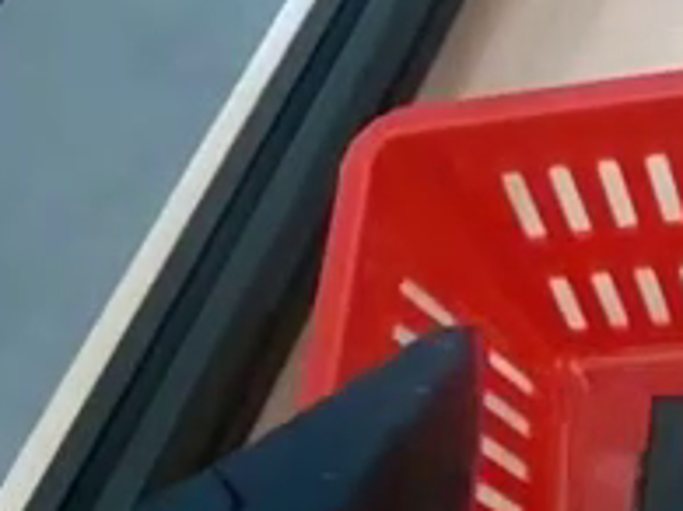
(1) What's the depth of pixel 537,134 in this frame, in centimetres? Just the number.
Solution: 15.1
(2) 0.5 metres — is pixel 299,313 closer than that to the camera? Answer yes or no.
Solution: yes
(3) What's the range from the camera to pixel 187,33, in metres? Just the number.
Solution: 1.666
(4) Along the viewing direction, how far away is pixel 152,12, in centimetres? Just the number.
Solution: 171.9
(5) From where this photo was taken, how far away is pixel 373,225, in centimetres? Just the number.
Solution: 15.5
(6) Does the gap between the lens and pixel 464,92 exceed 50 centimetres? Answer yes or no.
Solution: no
